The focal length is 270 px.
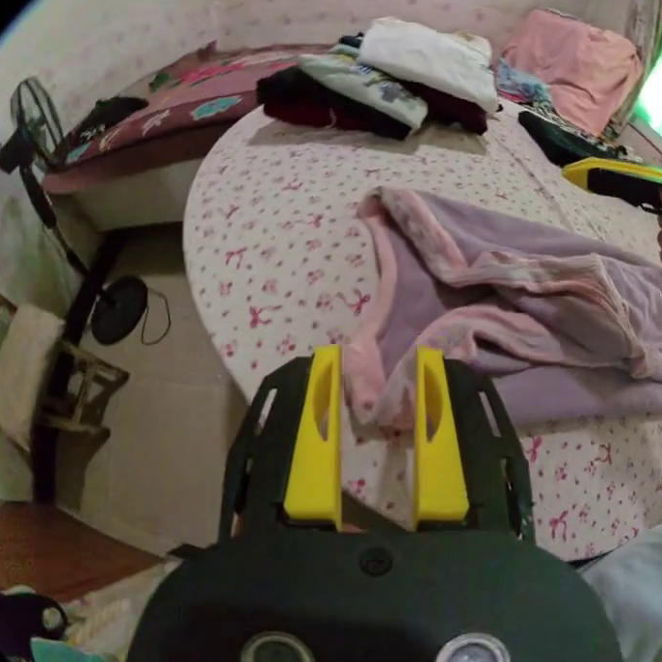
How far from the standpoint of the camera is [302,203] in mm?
323

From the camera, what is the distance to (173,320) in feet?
3.77

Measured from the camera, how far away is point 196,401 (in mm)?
989

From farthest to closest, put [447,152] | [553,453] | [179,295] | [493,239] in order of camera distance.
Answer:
[179,295]
[447,152]
[493,239]
[553,453]

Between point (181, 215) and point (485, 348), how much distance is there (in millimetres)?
1325

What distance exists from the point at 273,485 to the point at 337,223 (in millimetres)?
292

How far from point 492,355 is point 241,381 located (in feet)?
0.71

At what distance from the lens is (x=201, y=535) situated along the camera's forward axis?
77.2cm

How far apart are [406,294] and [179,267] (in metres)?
1.37

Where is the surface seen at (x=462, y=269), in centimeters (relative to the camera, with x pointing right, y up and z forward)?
(12.8, 6.4, 24.5)

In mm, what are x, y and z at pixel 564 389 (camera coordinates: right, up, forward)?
(211, -52, 182)

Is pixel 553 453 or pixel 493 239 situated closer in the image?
pixel 553 453

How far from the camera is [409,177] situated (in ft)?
1.15

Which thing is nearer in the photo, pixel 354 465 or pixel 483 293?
pixel 354 465

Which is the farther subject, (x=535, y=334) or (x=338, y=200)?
(x=338, y=200)

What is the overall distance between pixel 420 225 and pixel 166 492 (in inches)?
46.95

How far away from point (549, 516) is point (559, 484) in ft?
0.11

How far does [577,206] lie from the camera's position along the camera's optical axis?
0.35 m

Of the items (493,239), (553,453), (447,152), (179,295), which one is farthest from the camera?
(179,295)

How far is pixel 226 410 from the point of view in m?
0.97

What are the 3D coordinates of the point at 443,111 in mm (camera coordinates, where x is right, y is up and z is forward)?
(205, 452, 413)

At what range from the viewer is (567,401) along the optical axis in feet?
0.58

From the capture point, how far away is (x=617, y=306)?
7.08 inches
